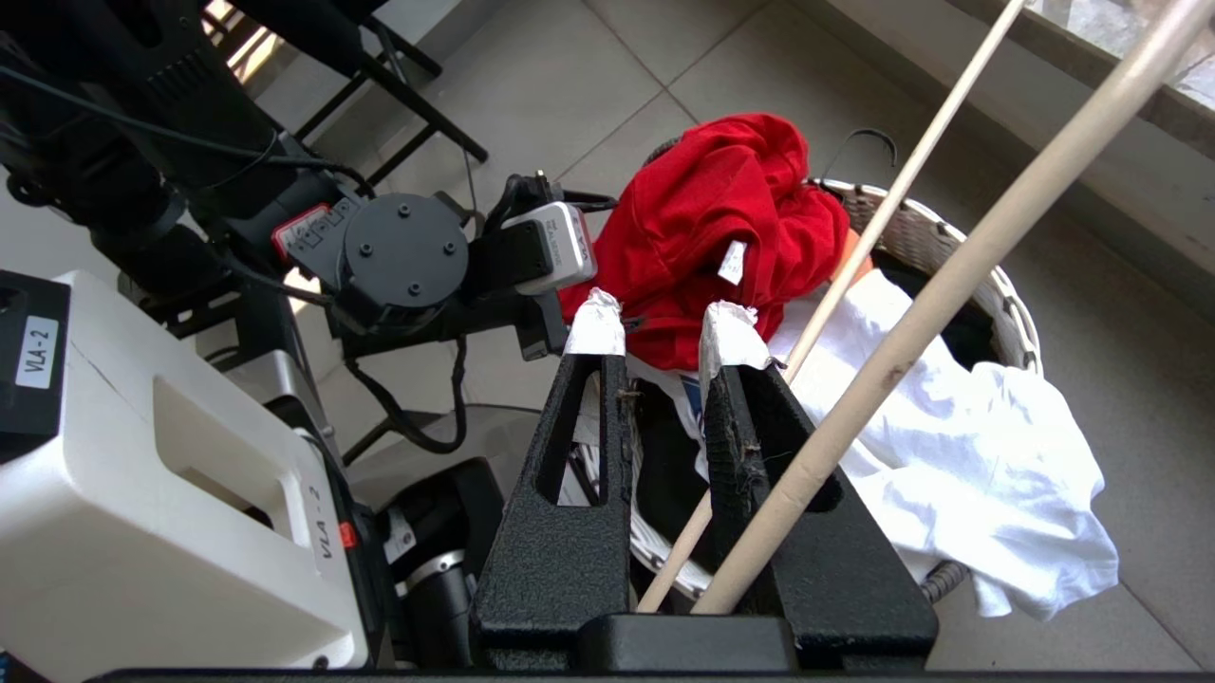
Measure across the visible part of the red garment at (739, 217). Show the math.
Physical size ≈ 18.9 cm
Opposite edges: (640, 320), (807, 148)
Size in pixels = √((807 − 640)² + (320 − 148)²) = 240 px
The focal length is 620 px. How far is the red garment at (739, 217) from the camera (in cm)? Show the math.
Depth = focal length × physical size ÷ size in pixels = 620 × 18.9 ÷ 240 = 48.8 cm
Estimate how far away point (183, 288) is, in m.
0.729
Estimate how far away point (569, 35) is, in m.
1.322
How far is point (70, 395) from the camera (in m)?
0.312
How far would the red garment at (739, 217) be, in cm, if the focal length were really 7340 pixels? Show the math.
Depth = focal length × physical size ÷ size in pixels = 7340 × 18.9 ÷ 240 = 578.0 cm
